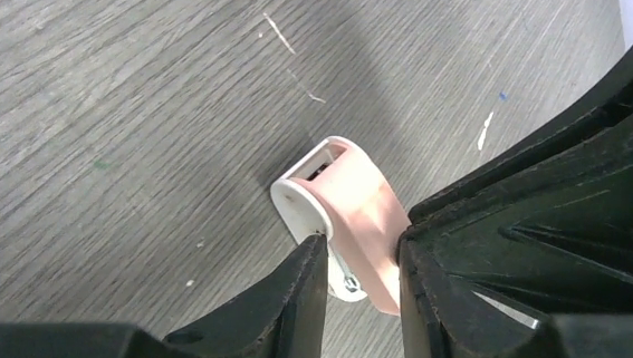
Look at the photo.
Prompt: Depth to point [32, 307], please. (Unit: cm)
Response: around 12.1 cm

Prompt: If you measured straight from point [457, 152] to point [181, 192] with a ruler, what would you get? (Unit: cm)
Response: around 15.4 cm

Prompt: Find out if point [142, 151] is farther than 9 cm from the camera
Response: yes

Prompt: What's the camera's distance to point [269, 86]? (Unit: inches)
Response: around 6.4 in

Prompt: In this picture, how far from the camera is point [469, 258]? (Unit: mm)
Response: around 141 mm

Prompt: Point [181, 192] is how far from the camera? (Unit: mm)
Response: around 144 mm

